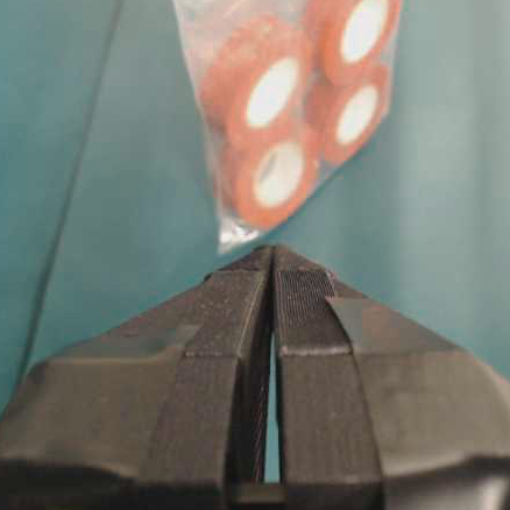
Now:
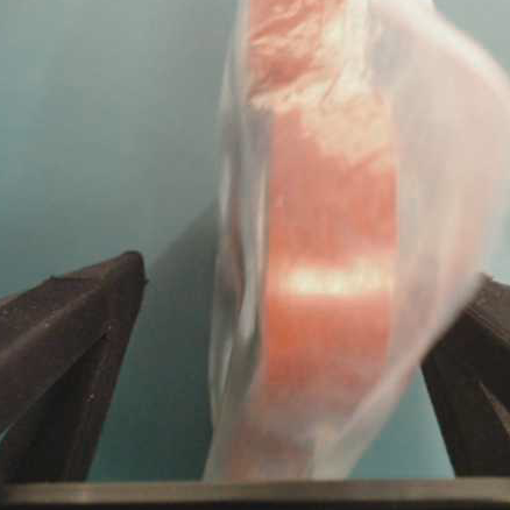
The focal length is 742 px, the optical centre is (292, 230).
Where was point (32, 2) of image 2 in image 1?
out of view
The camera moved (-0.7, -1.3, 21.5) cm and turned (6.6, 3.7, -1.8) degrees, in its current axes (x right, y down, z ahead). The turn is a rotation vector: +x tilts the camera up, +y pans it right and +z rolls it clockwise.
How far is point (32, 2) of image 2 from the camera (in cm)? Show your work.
Same point in image 1: out of view, so can't triangulate
Depth by eye ≈ 28.5 cm
